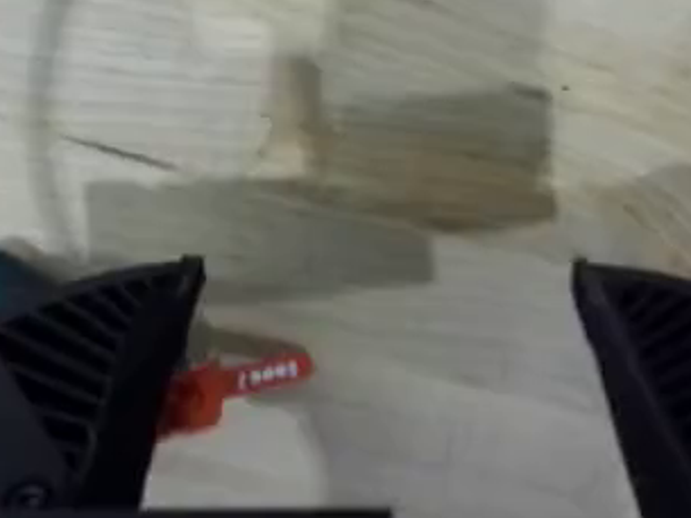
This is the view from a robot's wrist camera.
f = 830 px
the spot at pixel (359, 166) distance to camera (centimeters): 24
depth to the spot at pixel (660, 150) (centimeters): 24
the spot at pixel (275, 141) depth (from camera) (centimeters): 24
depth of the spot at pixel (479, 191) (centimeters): 24
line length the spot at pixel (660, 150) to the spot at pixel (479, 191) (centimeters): 6
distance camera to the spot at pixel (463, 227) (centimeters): 25
